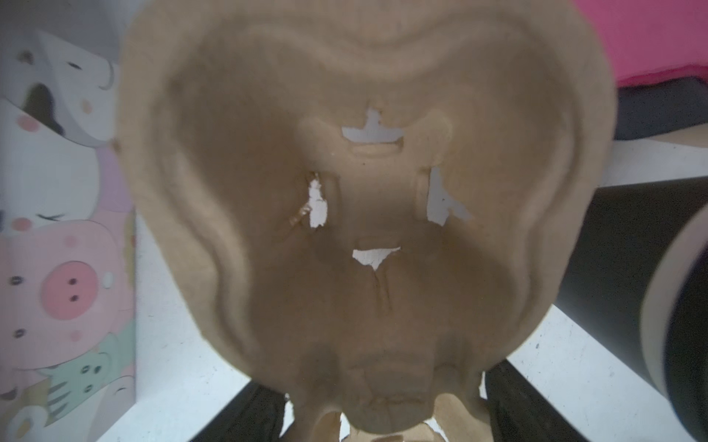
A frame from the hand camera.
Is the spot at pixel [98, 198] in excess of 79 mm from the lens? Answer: yes
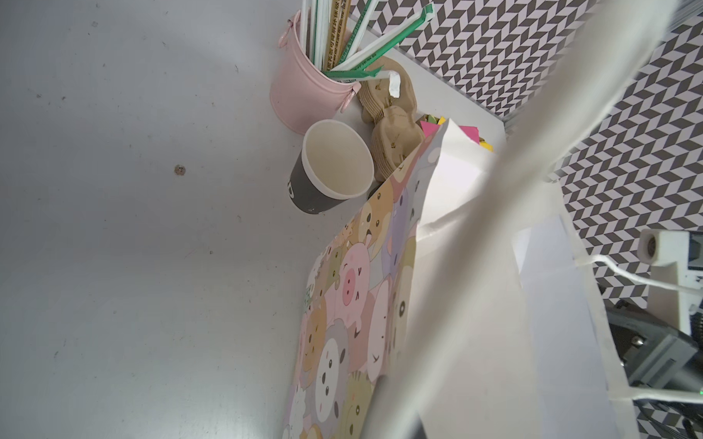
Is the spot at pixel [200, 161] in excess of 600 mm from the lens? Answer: no
